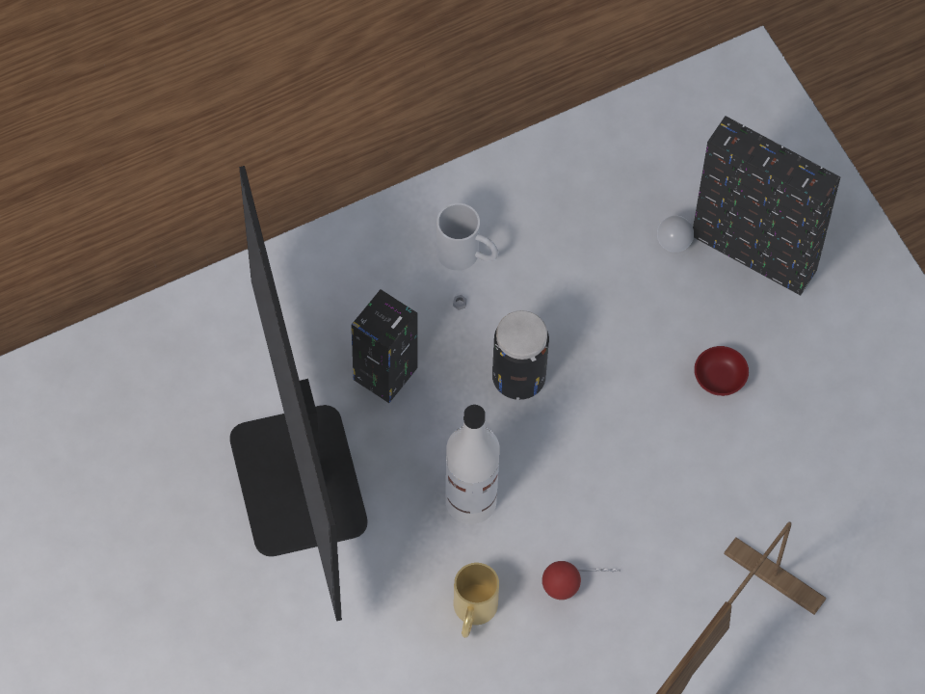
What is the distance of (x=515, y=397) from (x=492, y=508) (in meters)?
0.188

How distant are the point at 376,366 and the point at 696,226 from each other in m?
0.562

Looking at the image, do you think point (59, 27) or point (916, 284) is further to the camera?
point (59, 27)

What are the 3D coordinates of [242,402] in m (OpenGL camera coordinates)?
(-0.331, -0.083, -4.538)

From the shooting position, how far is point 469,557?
443.1 centimetres

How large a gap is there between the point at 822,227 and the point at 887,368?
0.257 m

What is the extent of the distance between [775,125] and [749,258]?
0.260 meters

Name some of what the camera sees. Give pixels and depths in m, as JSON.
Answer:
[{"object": "jar", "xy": [520, 355], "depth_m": 4.414}, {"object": "monitor", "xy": [290, 448], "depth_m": 4.495}]

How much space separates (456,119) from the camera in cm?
546.0

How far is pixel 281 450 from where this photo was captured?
449.3 cm

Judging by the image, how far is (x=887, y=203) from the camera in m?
5.394

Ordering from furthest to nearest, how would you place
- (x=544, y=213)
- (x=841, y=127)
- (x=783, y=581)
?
(x=841, y=127)
(x=544, y=213)
(x=783, y=581)

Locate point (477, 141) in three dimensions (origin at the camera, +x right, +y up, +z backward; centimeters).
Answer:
(2.7, 37.1, -544.0)

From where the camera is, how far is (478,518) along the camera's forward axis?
4438 millimetres

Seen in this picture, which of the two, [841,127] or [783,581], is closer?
[783,581]

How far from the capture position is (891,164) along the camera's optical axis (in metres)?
5.431

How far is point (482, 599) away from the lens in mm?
4398

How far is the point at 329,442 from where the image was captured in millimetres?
4500
